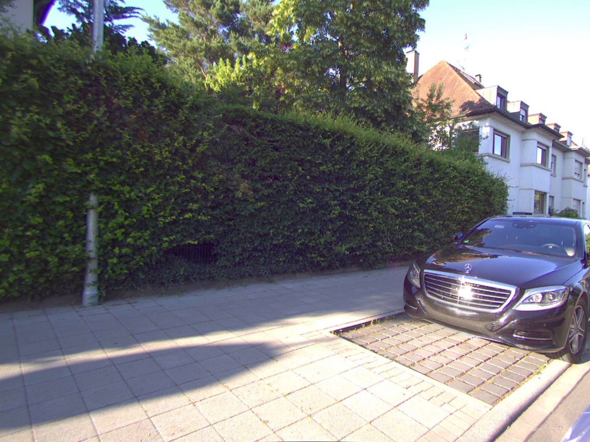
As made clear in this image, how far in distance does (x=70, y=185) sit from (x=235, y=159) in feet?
7.60

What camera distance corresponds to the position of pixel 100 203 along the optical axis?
483 centimetres

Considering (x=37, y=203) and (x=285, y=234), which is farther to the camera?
(x=285, y=234)

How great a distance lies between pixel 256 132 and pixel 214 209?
4.73ft

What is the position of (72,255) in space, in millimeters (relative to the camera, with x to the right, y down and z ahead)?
(-2715, 405, 4614)

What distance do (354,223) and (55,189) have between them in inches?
207

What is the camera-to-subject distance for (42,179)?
439 cm

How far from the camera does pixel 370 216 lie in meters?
7.94

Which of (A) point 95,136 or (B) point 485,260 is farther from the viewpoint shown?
(A) point 95,136

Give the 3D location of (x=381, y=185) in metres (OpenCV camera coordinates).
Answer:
(1.93, -0.78, 8.09)

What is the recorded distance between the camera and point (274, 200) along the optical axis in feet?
21.3

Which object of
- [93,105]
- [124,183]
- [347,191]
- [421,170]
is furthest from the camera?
[421,170]

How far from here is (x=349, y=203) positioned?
7.42m

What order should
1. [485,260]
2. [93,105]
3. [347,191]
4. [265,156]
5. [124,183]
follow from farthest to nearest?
[347,191]
[265,156]
[124,183]
[93,105]
[485,260]

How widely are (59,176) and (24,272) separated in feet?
3.77

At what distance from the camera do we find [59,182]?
14.8ft

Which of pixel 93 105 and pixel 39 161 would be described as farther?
pixel 93 105

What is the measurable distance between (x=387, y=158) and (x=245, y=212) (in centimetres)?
379

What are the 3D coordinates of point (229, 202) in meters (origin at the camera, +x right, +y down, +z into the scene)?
(-1.07, -0.29, 6.06)

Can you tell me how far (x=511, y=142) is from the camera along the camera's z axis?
2112cm

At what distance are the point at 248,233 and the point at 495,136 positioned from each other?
22707mm

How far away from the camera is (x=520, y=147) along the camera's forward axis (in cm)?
2200

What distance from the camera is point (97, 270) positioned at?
188 inches
